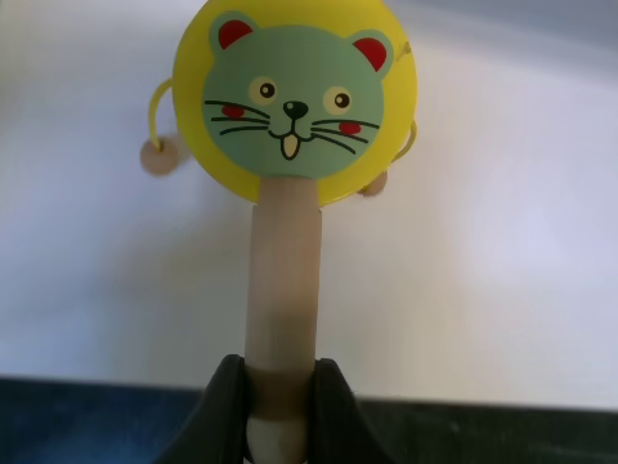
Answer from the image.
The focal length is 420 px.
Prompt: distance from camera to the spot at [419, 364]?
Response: Estimated at 18.5 centimetres.

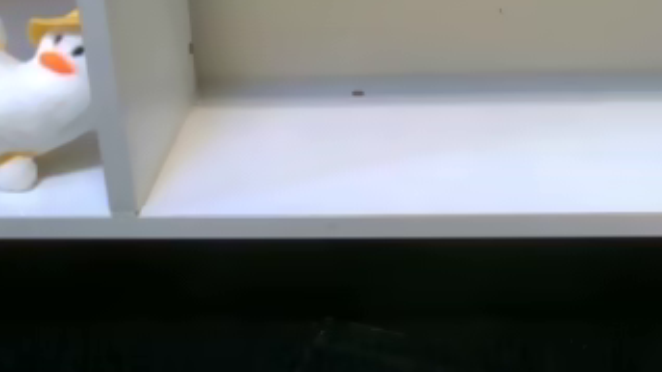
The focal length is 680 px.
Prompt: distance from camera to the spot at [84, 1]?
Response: Estimated at 29.4 centimetres.

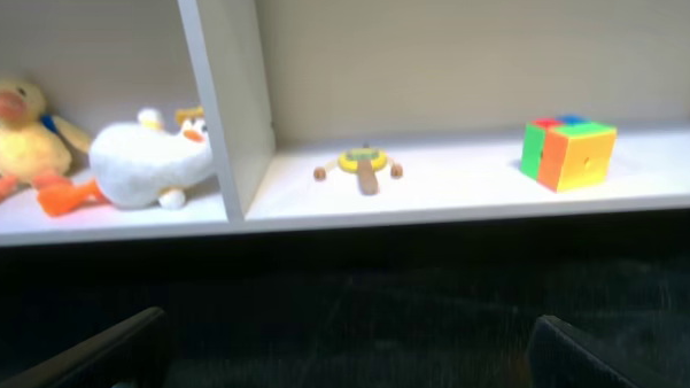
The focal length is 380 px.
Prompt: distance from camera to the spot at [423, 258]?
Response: Estimated at 36.0 centimetres.

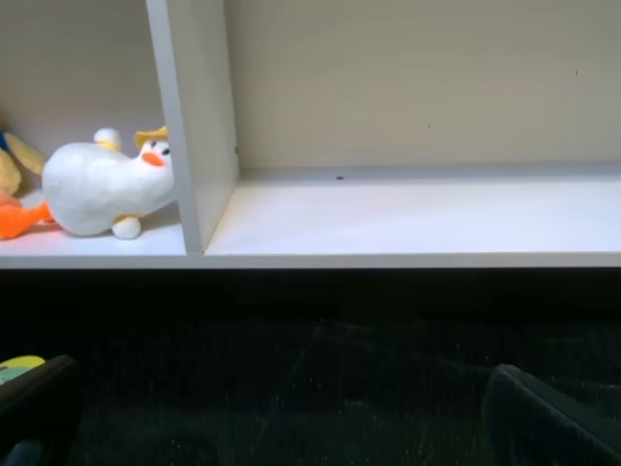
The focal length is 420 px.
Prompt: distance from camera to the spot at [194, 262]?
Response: Estimated at 33.5 centimetres.

